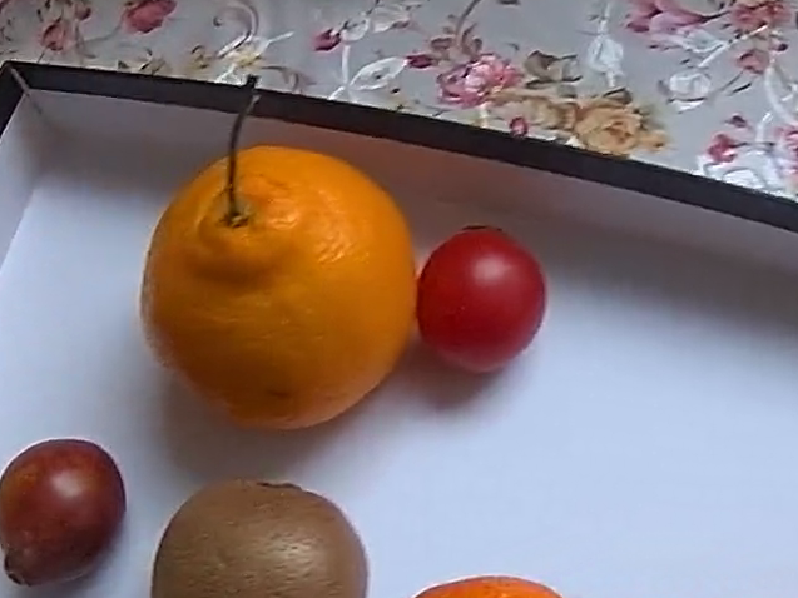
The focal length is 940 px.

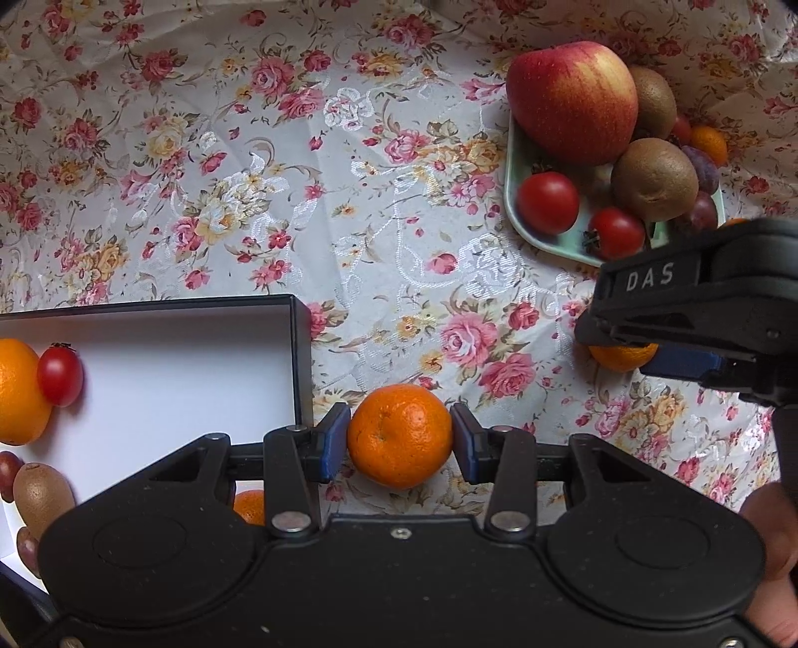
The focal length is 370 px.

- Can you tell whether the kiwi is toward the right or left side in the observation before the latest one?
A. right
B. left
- B.
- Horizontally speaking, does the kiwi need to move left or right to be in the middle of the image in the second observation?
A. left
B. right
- A.
